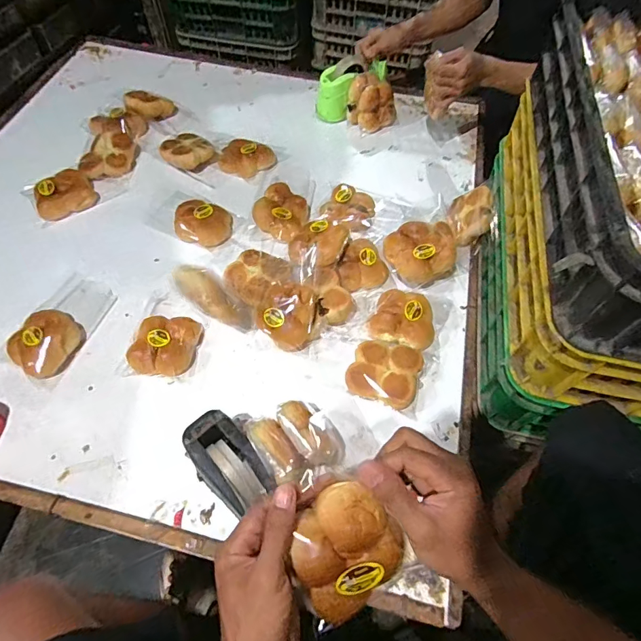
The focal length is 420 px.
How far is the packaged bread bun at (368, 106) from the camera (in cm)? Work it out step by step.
Edge pixels: (370, 72), (370, 133)
Real span ≈ 15.6 cm
Apparent span = 133 − 72 = 61 px
Distance = focal length × real span / apparent span = 420 × 15.6 / 61 = 107.4 cm
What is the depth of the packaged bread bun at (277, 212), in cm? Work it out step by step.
Edge pixels: (261, 196), (301, 229)
Real span ≈ 10.9 cm
Apparent span = √((301 − 261)² + (229 − 196)²) = 52 px
Distance = focal length × real span / apparent span = 420 × 10.9 / 52 = 88.0 cm
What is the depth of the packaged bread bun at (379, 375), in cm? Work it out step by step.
Edge pixels: (348, 367), (417, 392)
Real span ≈ 12.2 cm
Apparent span = √((417 − 348)² + (392 − 367)²) = 73 px
Distance = focal length × real span / apparent span = 420 × 12.2 / 73 = 70.2 cm
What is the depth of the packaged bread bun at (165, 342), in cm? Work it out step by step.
Edge pixels: (128, 347), (198, 347)
Real span ≈ 12.2 cm
Apparent span = 198 − 128 = 70 px
Distance = focal length × real span / apparent span = 420 × 12.2 / 70 = 73.2 cm
